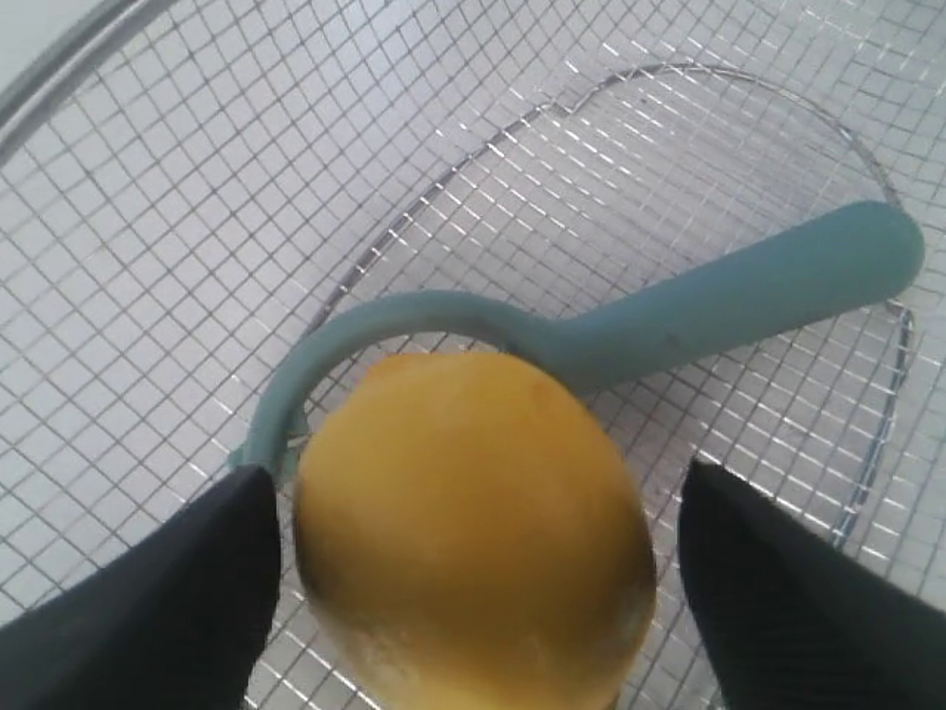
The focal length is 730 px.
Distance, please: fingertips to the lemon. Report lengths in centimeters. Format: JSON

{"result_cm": 2.8}

